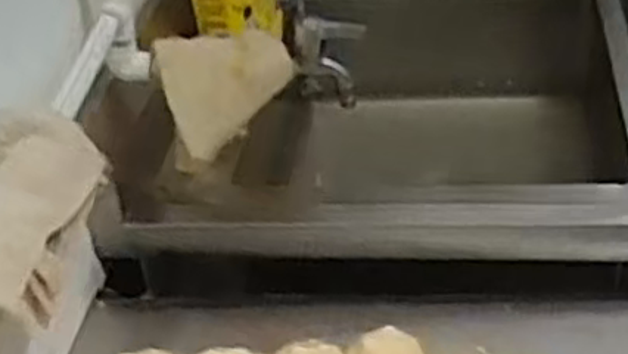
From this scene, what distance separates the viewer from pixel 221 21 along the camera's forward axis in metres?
1.111

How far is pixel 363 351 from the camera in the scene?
2.398ft

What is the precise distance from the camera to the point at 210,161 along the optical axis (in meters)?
0.948

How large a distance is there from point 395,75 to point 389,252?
0.506 metres

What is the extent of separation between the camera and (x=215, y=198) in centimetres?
98.3

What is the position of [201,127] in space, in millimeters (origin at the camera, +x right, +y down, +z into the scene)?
(-106, -47, 919)

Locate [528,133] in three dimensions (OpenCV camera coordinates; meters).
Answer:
(0.297, -0.060, 1.323)

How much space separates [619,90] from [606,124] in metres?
0.071

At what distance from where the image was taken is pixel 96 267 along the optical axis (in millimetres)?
963

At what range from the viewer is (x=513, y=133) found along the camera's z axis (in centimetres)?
131.0

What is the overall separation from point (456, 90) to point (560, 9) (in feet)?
0.670

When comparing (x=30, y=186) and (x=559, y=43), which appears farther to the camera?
(x=559, y=43)

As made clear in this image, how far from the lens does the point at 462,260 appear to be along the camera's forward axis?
92.4 cm

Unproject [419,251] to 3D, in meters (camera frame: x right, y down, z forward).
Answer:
(0.102, 0.072, 0.923)

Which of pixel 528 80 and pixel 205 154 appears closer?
pixel 205 154

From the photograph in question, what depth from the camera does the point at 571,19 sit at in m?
1.277

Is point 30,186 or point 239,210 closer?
point 30,186

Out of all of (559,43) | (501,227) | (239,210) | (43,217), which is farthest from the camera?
(559,43)

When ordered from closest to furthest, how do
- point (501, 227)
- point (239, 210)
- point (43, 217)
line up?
point (43, 217), point (501, 227), point (239, 210)

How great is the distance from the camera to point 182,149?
3.130 ft

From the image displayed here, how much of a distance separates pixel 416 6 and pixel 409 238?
0.505 m

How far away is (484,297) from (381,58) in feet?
1.756

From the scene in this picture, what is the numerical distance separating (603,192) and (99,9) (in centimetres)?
50.5
